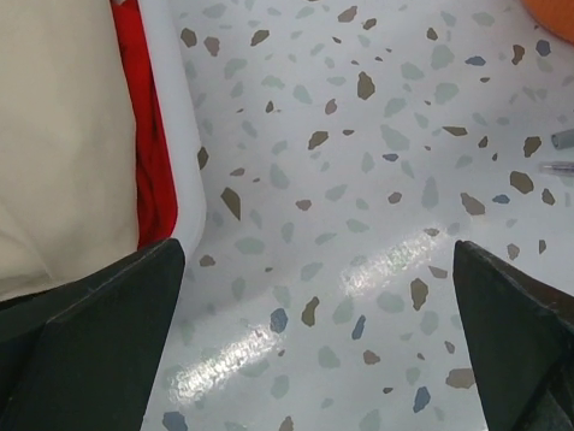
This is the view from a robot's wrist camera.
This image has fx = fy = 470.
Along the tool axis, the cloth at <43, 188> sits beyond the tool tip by 5.9 centimetres.
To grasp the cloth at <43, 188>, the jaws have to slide left.
